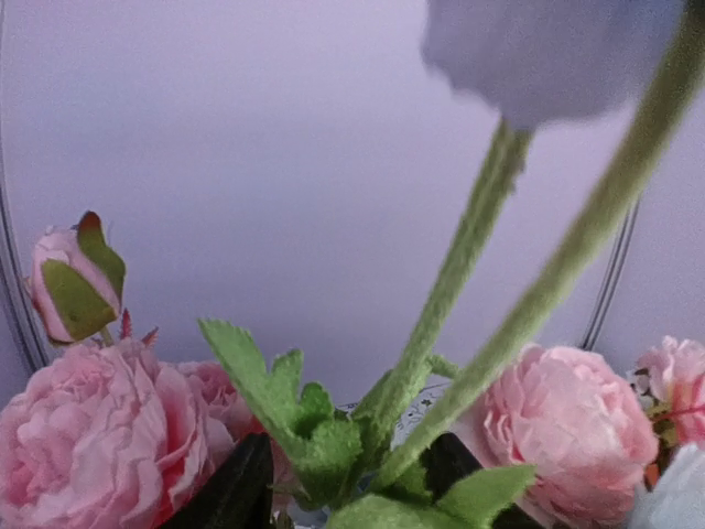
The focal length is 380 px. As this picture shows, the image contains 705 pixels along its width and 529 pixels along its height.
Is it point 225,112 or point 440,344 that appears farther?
point 440,344

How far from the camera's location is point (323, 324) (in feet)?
1.863

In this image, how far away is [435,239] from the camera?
578 millimetres

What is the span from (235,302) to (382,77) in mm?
363

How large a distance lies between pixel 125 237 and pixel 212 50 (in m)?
0.252

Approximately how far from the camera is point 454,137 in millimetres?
519

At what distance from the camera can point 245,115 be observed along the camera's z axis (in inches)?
16.34

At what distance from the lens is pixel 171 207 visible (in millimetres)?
426

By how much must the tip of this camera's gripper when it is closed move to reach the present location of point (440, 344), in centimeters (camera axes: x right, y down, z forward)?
(16.8, 10.4, 57.7)

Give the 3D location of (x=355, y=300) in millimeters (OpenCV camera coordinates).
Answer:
(9, 61, 571)

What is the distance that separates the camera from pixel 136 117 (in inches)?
14.51

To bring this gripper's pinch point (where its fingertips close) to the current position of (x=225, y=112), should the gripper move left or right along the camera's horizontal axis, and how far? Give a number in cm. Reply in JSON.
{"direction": "left", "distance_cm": 14.7}

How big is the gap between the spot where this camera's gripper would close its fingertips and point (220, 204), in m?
0.407

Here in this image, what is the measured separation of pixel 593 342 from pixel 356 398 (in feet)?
2.242

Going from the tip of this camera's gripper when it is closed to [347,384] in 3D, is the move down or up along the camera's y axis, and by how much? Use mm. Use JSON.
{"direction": "down", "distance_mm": 165}

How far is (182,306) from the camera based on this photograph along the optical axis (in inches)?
18.87

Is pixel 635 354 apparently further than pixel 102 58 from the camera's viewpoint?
Yes

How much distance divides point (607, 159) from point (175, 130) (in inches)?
31.74

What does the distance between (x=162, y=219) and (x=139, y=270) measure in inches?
3.03

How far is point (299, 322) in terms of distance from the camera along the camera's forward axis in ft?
1.813

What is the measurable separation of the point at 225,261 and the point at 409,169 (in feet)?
0.928

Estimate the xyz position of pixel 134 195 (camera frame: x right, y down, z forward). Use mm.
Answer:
(-262, -79, 404)

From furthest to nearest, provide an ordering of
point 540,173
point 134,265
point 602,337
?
point 602,337 → point 540,173 → point 134,265

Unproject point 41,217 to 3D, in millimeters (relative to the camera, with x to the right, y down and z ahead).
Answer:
(-390, -54, 363)

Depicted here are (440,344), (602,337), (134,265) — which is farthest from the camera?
(602,337)

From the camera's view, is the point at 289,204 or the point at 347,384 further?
the point at 347,384

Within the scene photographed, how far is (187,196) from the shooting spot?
1.408 ft
